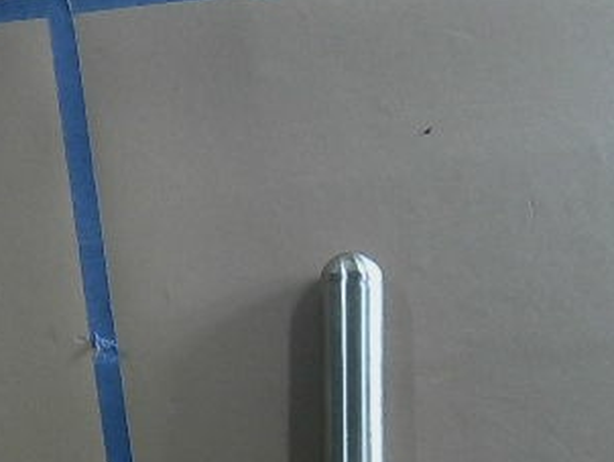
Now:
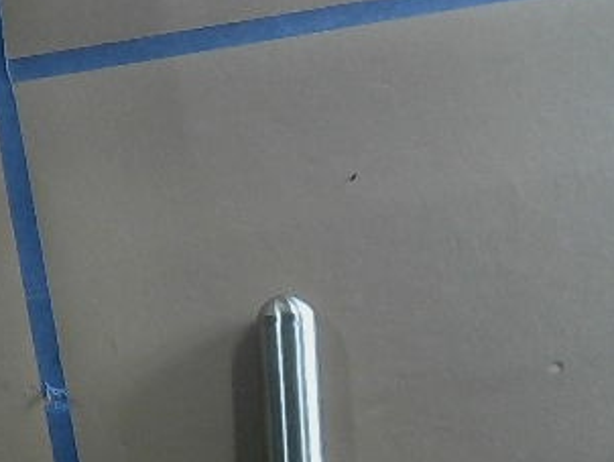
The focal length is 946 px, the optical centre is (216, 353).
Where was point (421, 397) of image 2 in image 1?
[487, 367]
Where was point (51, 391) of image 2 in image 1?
[100, 342]
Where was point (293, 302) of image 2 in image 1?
[361, 260]
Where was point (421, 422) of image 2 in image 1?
[485, 392]
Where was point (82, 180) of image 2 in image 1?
[142, 120]
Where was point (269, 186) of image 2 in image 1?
[339, 136]
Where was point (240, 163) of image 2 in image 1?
[310, 111]
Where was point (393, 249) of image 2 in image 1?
[465, 209]
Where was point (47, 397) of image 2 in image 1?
[96, 349]
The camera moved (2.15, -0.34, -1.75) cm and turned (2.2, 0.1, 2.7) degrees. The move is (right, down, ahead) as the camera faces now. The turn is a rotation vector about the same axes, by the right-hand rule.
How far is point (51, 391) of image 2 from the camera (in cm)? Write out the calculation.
Match in image 1: (100, 342)
Lens distortion: small
Without the rotation = (100, 342) rotated by (-2.2, -0.1, -2.7) degrees = (99, 384)
Parallax in x = 99 - 51 = 48 px
Pixels from centre = 99 - 216 = -117 px
Depth = (focal length * move right - pixels from centre * move ahead) / parallax = (946 * 2.15 - (-117) * (-1.75)) / 48 = (2033.9 - 204.75) / 48 = 1829.15 / 48 = 38.1 cm
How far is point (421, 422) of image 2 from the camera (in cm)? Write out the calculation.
Match in image 1: (485, 392)
Lens distortion: small
Without the rotation = (485, 392) rotated by (-2.2, -0.1, -2.7) degrees = (486, 416)
Parallax in x = 486 - 421 = 65 px
Pixels from centre = 486 - 216 = 270 px
Depth = (focal length * move right - pixels from centre * move ahead) / parallax = (946 * 2.15 - 270 * (-1.75)) / 65 = (2033.9 - (-472.5)) / 65 = 2506.4 / 65 = 38.6 cm
